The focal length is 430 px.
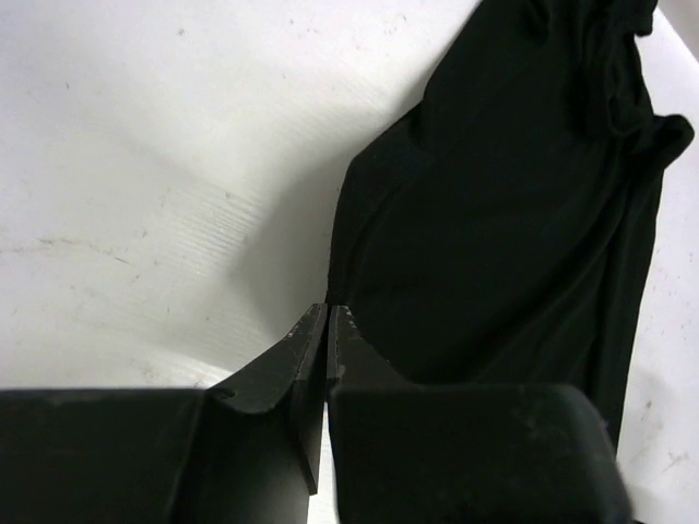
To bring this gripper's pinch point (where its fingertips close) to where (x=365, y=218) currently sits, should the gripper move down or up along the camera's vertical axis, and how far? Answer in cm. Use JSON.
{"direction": "up", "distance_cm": 4.7}

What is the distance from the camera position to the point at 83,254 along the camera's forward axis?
192 mm

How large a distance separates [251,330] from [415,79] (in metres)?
0.20

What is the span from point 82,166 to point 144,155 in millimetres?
27

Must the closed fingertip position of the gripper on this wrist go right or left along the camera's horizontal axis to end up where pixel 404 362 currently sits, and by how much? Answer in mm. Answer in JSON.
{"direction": "right", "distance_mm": 45}

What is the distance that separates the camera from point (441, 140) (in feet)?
0.98

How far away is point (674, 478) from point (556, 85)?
1.373ft

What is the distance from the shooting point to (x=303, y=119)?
0.25 m

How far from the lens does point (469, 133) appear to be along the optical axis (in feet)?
1.02

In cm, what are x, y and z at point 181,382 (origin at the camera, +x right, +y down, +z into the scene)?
(-7.9, 5.7, 21.0)

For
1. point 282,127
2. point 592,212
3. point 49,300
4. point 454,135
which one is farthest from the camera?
point 592,212

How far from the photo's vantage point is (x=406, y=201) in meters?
0.28

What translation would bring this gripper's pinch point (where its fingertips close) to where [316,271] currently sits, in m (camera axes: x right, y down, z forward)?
(-0.010, -0.015, 0.099)

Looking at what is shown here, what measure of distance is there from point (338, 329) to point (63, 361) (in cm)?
14.3

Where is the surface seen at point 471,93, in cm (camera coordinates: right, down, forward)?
(9.6, -12.9, 31.4)

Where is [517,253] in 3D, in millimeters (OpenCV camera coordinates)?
(136, -11, 330)

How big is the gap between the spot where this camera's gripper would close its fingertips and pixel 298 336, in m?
0.04

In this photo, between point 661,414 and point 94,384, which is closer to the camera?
point 94,384

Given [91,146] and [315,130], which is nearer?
[91,146]

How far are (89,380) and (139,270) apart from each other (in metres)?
0.05

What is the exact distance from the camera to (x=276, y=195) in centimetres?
23.8

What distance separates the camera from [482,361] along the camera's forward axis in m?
0.30

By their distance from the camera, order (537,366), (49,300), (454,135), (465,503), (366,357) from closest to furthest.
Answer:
(465,503) < (366,357) < (49,300) < (454,135) < (537,366)

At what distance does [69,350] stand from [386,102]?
22.8 centimetres

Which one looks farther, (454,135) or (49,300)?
(454,135)

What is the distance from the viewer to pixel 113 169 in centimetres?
19.9

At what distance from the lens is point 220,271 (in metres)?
0.22
